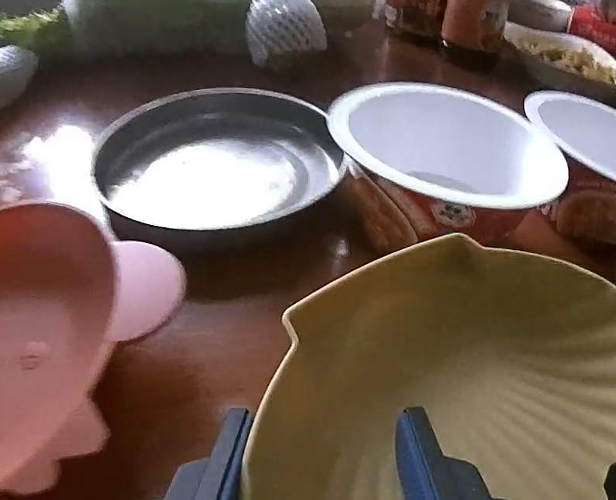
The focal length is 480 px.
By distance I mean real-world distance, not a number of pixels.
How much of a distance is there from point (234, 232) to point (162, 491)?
107mm

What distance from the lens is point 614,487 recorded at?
109 mm

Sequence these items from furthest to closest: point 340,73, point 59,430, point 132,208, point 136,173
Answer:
point 340,73 > point 136,173 > point 132,208 > point 59,430

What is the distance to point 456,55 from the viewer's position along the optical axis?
43.1 centimetres

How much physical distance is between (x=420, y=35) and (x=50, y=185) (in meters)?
0.391

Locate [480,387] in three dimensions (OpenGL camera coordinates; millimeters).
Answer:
(56, -44, -145)

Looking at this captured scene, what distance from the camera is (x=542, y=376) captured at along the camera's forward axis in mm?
147

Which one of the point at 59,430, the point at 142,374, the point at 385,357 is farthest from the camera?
the point at 142,374

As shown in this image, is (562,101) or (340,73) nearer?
(562,101)

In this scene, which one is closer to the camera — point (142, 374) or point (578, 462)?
point (578, 462)

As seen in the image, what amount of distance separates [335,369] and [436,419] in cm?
3.6

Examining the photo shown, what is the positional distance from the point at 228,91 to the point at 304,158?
0.073 meters

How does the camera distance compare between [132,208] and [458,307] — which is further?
[132,208]

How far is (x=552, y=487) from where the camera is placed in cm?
11.7

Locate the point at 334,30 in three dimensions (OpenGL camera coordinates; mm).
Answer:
(23, 208, -421)

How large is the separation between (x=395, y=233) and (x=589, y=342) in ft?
0.297

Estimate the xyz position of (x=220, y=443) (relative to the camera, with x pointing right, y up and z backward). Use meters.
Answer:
(-0.020, -0.043, -0.101)

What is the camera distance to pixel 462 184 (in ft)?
0.834

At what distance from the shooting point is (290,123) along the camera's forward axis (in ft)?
0.952

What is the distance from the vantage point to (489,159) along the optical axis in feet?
0.785

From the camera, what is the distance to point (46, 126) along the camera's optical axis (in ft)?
1.033

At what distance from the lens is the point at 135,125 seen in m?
0.270

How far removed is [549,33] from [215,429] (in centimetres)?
57.3
